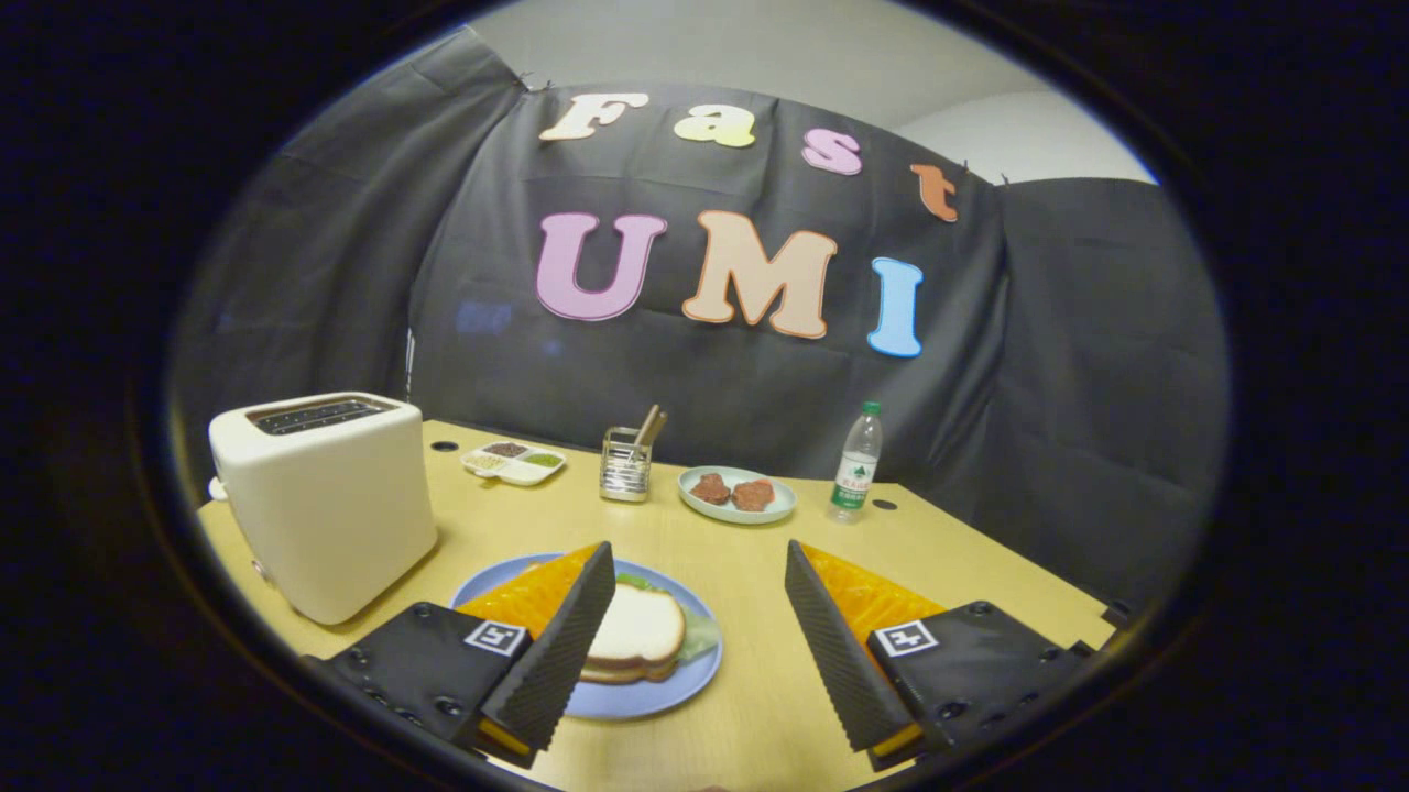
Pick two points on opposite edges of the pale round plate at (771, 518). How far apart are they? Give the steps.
True span ~ 20.4 cm
Opposite edges: (678, 484), (794, 507)
Span in the image = sqrt((794 - 678)**2 + (507 - 484)**2) = 118 px
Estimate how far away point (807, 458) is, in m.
0.915
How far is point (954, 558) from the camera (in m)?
0.426
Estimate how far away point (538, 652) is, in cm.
6.1
